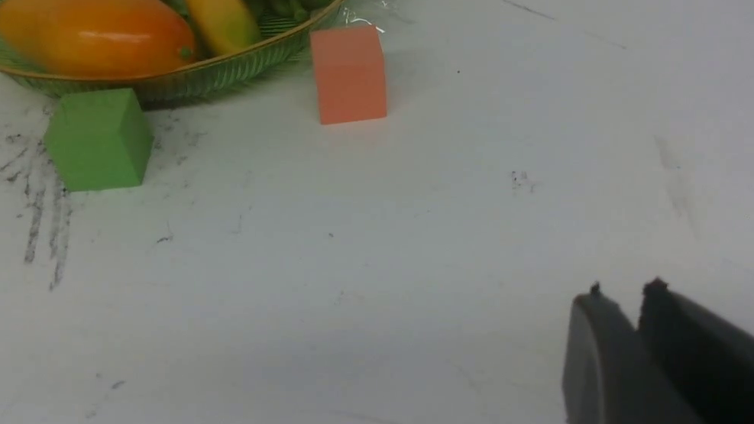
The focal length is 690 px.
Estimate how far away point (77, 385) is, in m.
0.257
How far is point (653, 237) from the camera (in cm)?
28.6
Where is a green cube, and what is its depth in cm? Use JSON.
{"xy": [98, 139], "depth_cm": 31.4}
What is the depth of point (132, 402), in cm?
25.0
